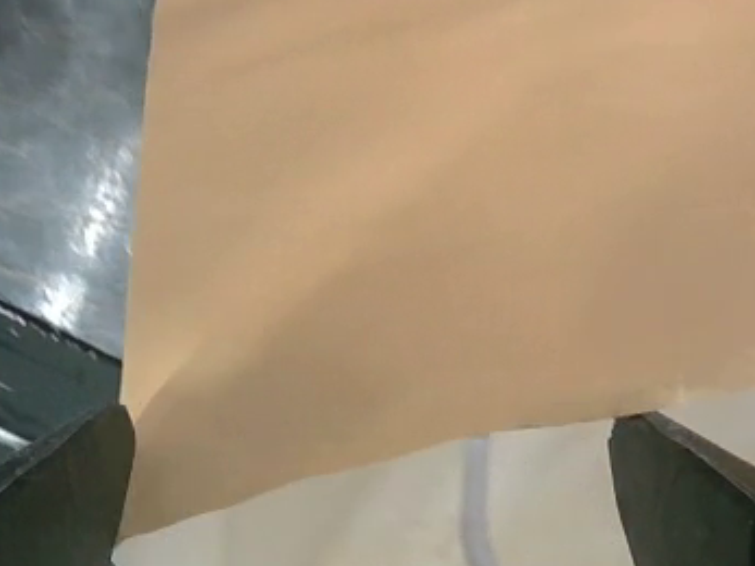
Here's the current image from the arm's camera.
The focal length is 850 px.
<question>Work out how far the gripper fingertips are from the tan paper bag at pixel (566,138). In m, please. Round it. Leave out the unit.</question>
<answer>0.09</answer>
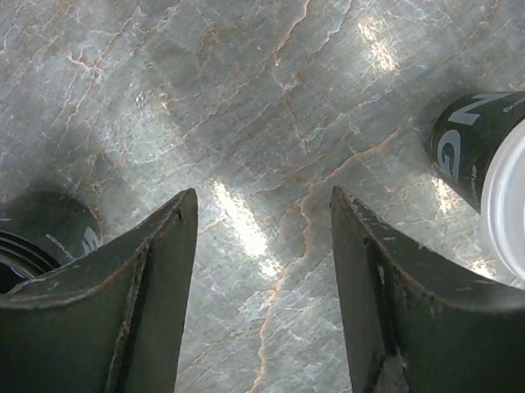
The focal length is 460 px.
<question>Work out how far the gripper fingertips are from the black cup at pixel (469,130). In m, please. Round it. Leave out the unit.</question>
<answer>0.14</answer>
